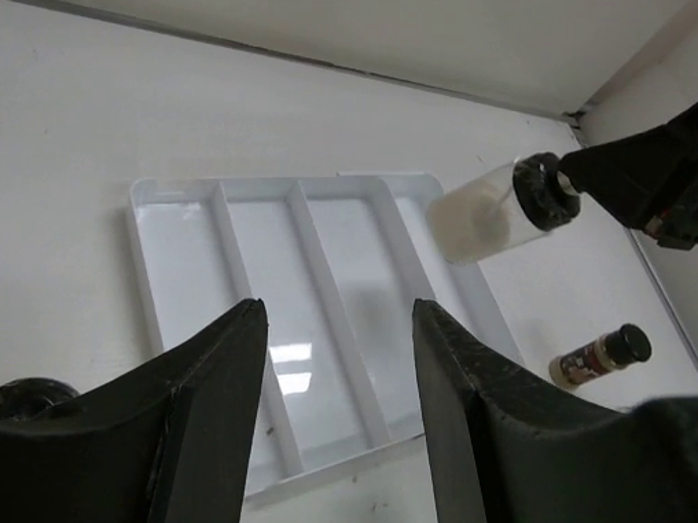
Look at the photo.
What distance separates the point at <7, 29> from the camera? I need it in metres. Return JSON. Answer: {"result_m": 0.501}
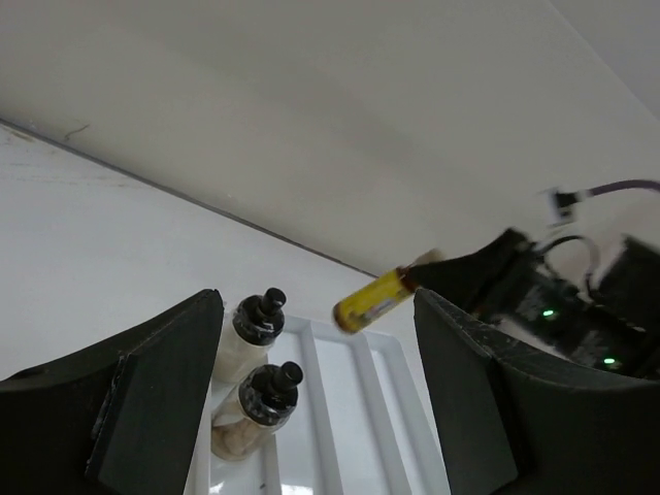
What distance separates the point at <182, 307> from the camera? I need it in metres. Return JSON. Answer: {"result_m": 0.120}
